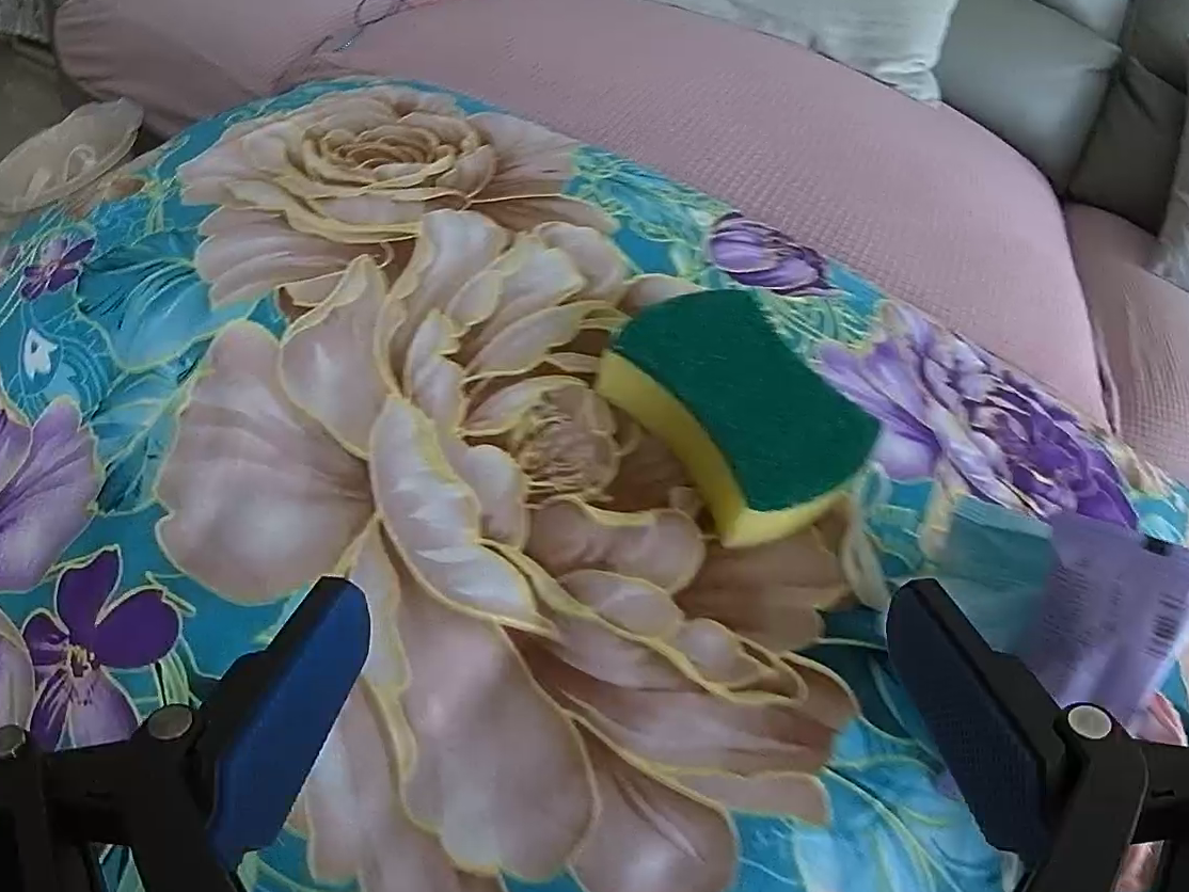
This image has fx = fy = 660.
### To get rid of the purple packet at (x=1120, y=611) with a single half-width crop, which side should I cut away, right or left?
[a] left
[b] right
b

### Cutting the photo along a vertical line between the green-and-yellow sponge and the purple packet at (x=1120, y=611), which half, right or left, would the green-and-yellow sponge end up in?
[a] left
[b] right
a

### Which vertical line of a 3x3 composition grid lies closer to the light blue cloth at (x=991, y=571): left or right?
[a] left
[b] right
b

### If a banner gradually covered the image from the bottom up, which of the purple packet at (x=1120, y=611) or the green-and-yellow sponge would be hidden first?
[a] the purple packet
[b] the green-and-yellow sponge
a

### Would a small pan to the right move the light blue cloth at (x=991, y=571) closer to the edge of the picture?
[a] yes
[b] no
b

